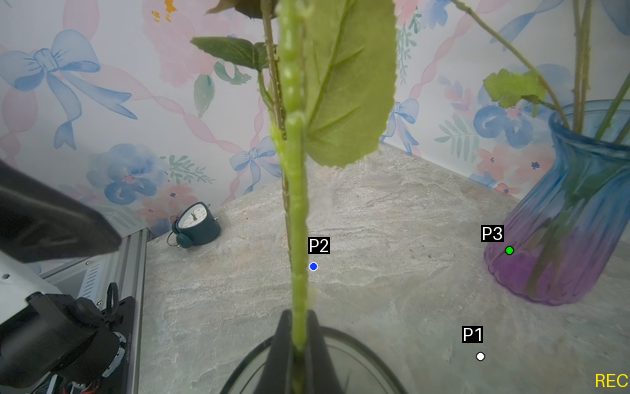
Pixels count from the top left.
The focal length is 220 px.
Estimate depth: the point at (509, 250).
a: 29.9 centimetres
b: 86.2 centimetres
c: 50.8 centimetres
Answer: a
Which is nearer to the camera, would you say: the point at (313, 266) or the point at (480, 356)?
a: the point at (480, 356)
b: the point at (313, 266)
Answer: a
